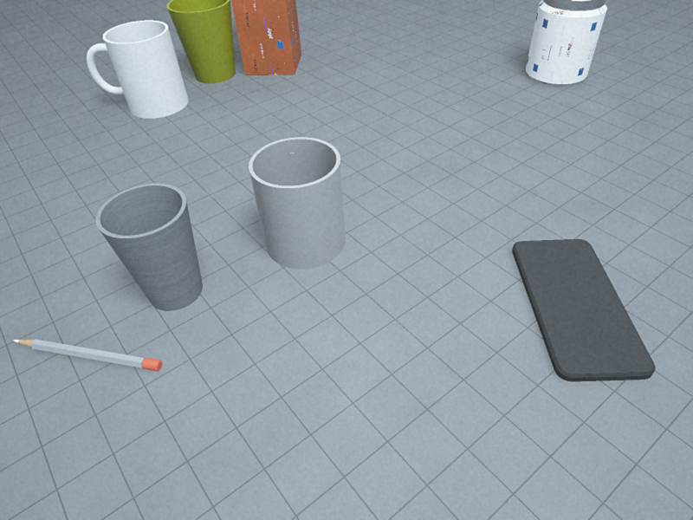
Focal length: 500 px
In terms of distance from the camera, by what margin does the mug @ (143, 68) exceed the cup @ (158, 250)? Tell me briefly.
Just about 0.257m.
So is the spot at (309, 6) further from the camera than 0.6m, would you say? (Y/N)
Y
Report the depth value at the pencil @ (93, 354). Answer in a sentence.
It's 0.382m away.
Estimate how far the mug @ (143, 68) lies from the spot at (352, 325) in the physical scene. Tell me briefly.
Best guess: 0.449m.
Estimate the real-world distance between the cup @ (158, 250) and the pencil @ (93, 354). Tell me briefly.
Straight line: 0.098m.
